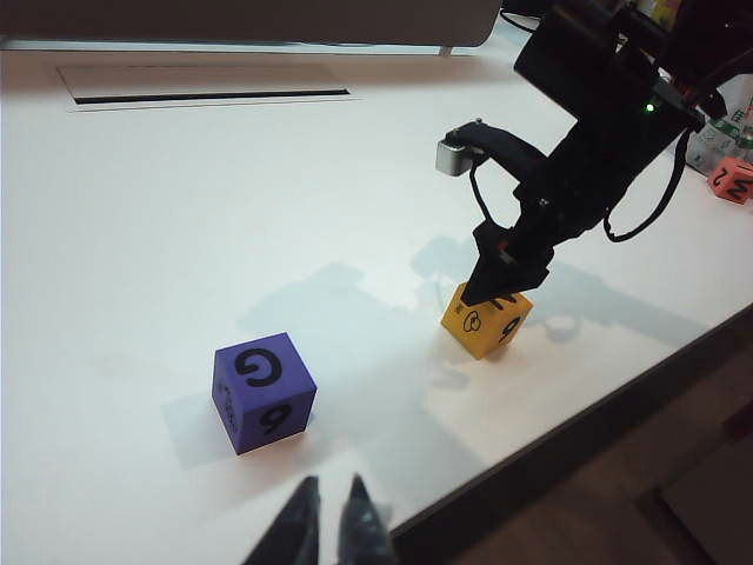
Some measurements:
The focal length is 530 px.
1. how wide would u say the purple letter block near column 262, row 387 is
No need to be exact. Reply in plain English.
Somewhere near 67 mm.
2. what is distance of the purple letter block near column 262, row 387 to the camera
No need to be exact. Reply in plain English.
Roughly 334 mm.
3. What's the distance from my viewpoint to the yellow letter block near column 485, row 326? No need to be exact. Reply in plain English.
About 456 mm from the camera.
